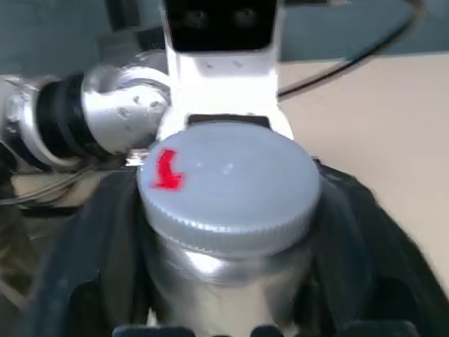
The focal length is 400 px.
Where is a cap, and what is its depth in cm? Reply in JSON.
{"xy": [228, 180], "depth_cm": 10.7}
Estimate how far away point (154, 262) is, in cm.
10.4
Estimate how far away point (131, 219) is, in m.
0.102
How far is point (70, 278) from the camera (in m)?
0.077
